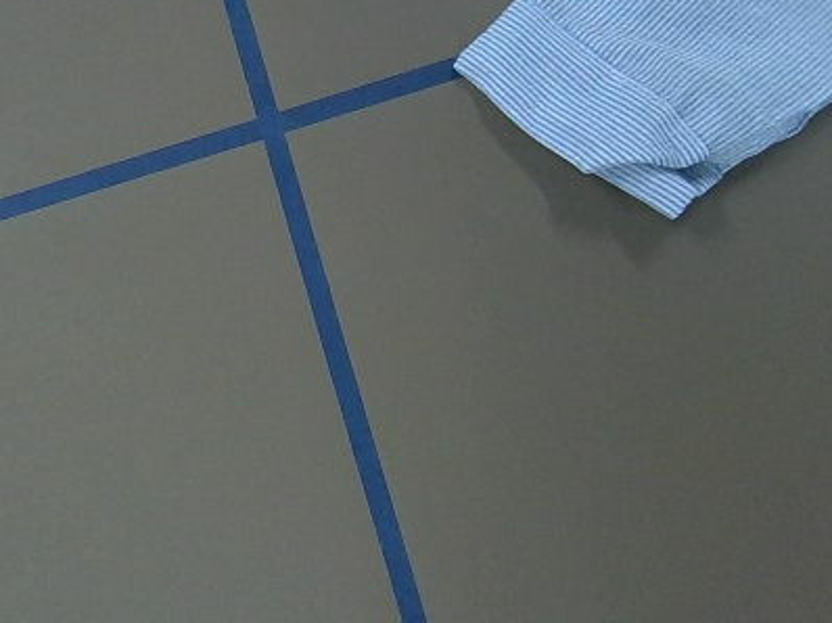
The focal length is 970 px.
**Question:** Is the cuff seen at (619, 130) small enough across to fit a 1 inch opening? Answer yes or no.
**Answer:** no

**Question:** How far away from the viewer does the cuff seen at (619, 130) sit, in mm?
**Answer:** Somewhere near 401 millimetres.

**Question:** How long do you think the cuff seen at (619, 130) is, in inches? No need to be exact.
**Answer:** around 4 inches

